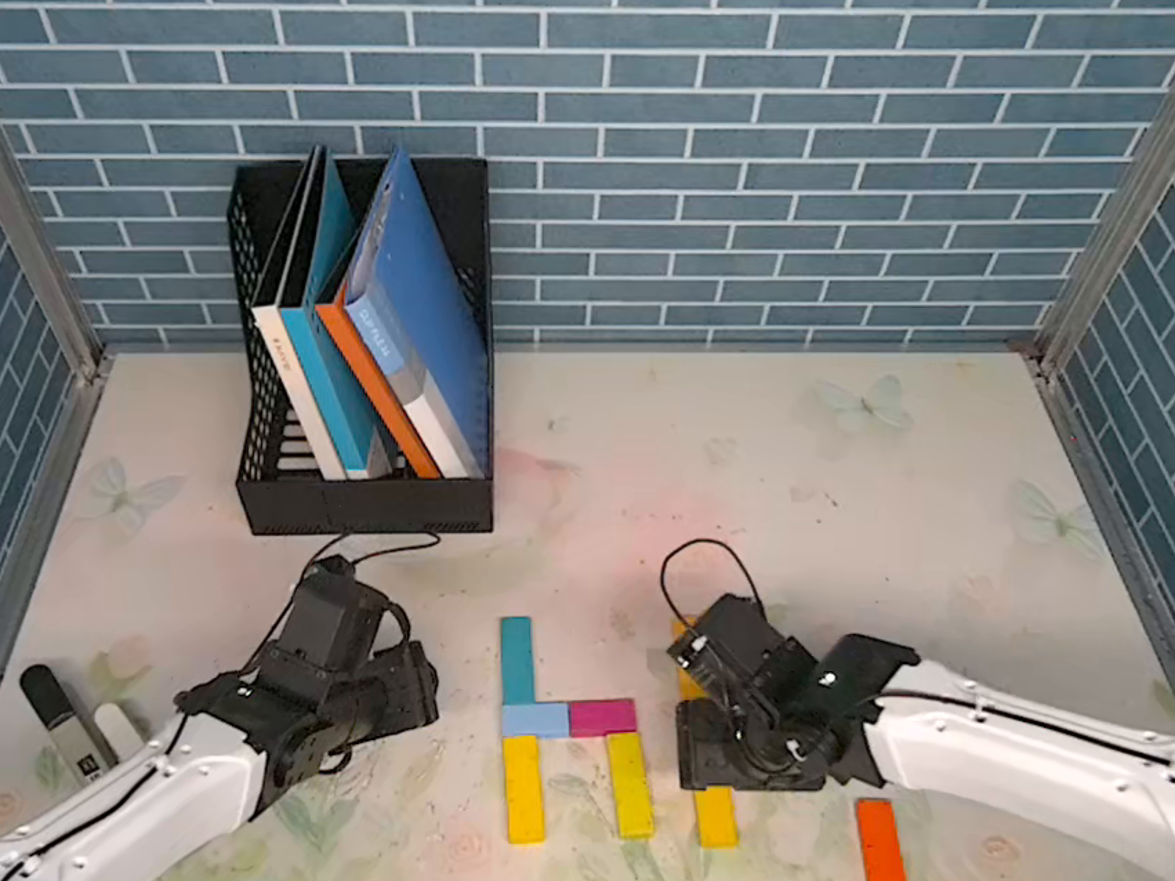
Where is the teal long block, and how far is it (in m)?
(518, 652), 0.981 m
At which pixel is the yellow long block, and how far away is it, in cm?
(523, 772), 89.8 cm
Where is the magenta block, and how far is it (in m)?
(584, 718), 0.919 m
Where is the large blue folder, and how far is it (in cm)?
(423, 332), 106.1 cm
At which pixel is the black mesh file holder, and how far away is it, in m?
(283, 478), 1.119 m
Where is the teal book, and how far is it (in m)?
(362, 454), 0.997 m
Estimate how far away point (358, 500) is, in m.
1.018
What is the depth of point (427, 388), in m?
0.947
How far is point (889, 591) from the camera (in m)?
1.034
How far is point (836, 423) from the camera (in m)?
1.175
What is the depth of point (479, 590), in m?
1.027
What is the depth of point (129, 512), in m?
1.086
